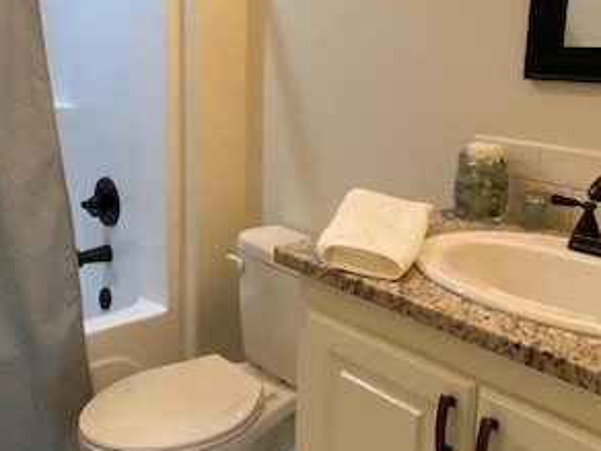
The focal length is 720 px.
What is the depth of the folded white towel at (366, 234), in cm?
118.9
